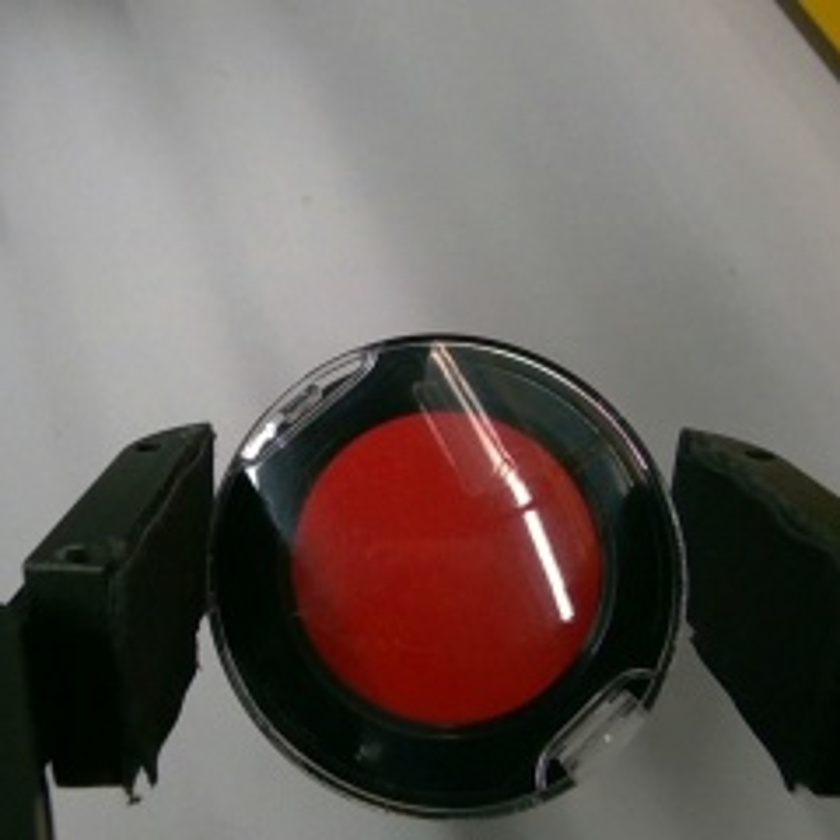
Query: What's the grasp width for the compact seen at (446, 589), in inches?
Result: Approximately 2.0 inches
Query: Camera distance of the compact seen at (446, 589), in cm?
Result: Approximately 8.3 centimetres
